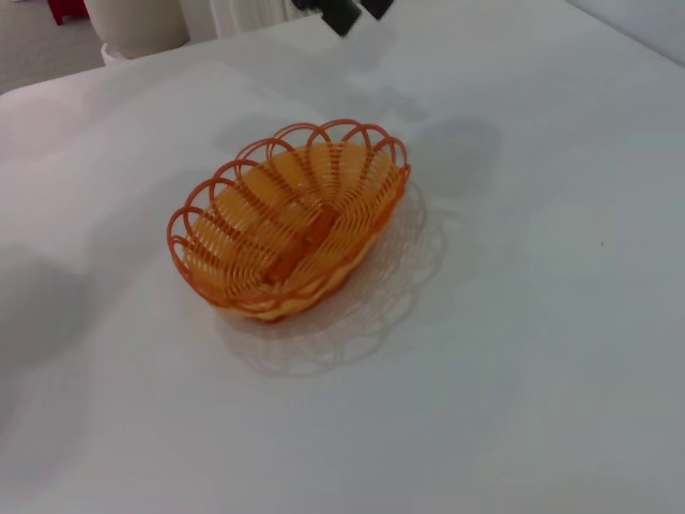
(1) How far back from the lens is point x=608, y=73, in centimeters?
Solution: From the viewpoint of this photo, point x=608, y=73 is 54.2cm away.
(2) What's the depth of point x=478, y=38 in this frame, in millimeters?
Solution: The range from the camera to point x=478, y=38 is 626mm.
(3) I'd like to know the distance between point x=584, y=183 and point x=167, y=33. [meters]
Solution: The estimated distance from point x=167, y=33 to point x=584, y=183 is 1.590m.
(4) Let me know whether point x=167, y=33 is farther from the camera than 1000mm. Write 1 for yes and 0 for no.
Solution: 1
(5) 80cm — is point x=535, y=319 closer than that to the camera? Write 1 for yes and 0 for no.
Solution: 1
